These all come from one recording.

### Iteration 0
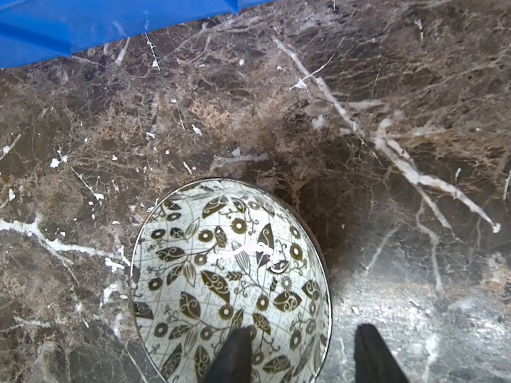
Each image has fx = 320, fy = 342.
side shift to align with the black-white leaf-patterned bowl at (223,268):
Left by 0.05 meters.

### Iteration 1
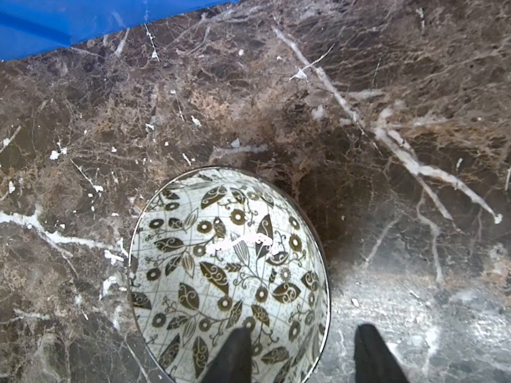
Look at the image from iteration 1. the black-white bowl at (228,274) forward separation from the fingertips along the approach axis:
0.10 meters.
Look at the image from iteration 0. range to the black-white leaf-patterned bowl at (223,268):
0.22 meters.
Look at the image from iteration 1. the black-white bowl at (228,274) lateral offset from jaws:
Left by 0.05 meters.
